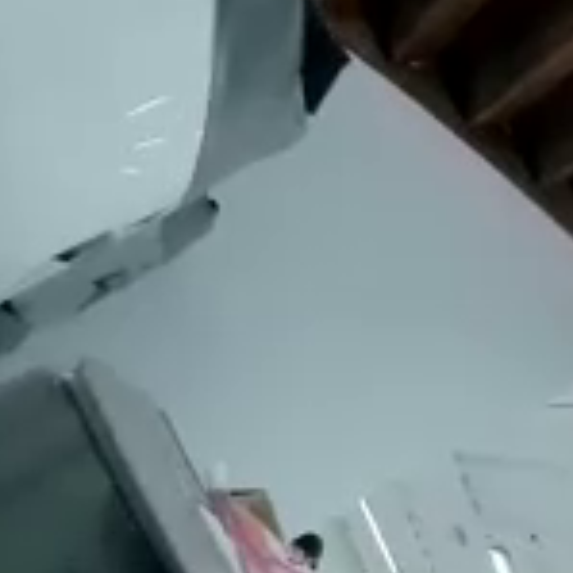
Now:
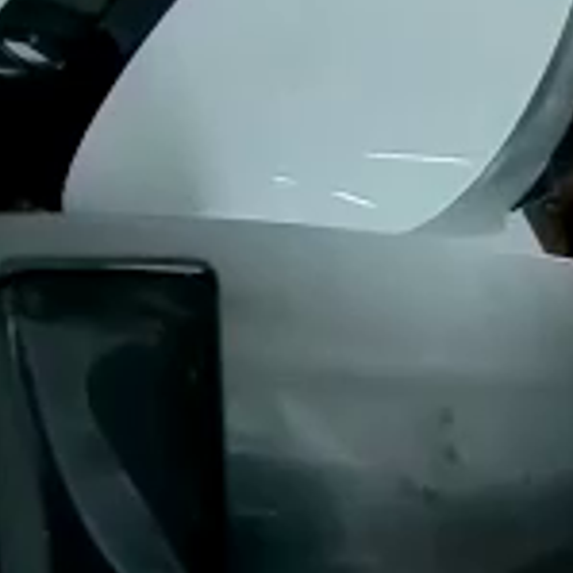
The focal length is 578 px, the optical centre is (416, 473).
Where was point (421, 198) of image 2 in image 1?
[177, 147]
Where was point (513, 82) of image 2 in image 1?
out of view
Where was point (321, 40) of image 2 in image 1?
out of view
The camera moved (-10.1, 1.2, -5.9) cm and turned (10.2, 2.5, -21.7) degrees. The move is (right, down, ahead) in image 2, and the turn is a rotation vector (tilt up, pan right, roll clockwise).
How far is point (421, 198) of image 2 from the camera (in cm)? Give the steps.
Match in image 1: (177, 147)
Lens distortion: too large to triangulate
Estimated depth ≈ 42.8 cm
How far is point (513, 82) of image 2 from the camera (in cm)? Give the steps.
Match in image 1: out of view, so can't triangulate
Estimated depth ≈ 35.2 cm
